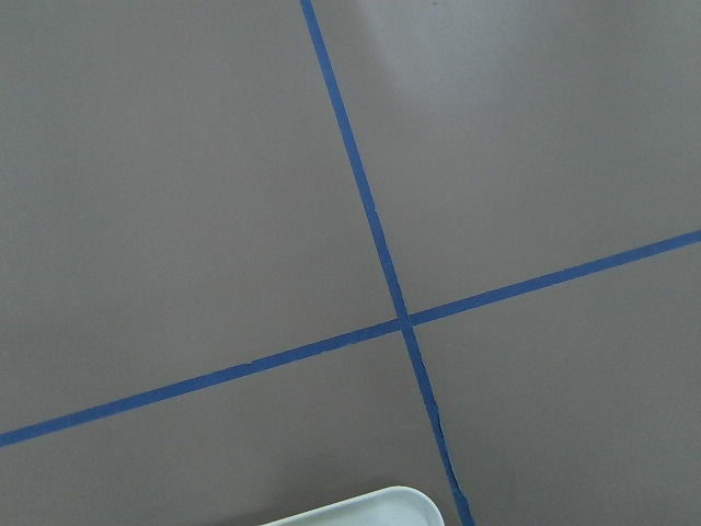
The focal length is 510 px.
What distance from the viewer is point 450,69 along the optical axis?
476 mm

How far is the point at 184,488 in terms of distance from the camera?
0.40 meters

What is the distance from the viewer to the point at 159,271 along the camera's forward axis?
42.9 cm

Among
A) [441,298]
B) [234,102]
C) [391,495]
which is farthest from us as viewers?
[234,102]

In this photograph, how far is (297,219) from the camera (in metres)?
0.44

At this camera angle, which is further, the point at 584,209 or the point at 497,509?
the point at 584,209

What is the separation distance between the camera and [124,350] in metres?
0.41

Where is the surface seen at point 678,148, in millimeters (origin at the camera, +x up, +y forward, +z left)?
(109, 468, -302)

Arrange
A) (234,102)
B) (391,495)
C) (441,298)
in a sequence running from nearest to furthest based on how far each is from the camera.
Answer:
(391,495) → (441,298) → (234,102)

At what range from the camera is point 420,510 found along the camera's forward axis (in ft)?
1.29

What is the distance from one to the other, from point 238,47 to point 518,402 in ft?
1.32

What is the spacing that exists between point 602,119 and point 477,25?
0.486 ft

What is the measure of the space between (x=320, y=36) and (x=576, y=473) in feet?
1.45

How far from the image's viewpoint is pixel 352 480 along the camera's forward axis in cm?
40.1

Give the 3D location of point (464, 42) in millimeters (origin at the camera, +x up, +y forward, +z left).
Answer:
(212, 482, -108)

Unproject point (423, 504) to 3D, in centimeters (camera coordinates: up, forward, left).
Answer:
(-18.4, 39.3, -5.6)

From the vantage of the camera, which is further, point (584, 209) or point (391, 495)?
point (584, 209)

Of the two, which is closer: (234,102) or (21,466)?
(21,466)

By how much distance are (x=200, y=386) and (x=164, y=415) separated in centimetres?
3.6

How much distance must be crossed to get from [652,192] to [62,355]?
0.53 m

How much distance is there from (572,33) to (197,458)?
50.9 cm

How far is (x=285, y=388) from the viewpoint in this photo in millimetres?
414

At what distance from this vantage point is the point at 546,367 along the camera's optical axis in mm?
425
